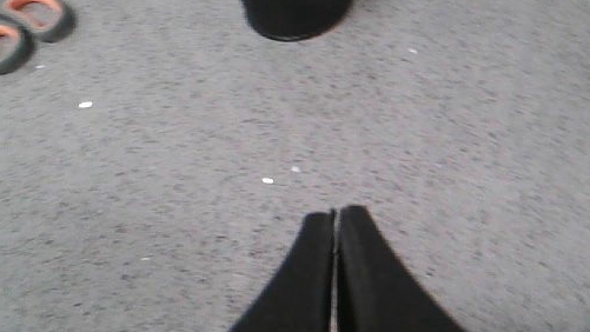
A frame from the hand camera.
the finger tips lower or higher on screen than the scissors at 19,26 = lower
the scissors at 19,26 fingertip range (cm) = 43.6
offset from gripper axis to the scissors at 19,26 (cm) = left 24.8; down 3.9
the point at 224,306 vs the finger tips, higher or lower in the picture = lower
